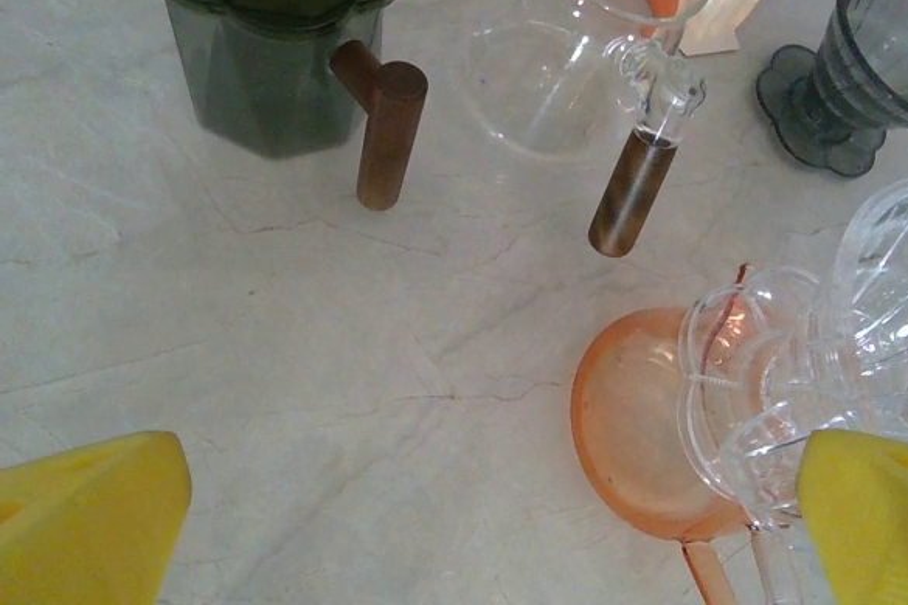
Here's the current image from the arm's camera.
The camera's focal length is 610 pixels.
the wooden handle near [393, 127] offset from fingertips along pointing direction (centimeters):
15.4
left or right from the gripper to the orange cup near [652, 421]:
right
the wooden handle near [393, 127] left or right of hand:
left
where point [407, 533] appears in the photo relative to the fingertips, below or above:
below
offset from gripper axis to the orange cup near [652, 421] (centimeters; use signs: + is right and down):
7.9, 13.8
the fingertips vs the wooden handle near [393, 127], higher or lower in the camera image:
lower
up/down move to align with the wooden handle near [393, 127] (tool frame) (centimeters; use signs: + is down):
-0.9
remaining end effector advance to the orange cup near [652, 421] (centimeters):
15.7
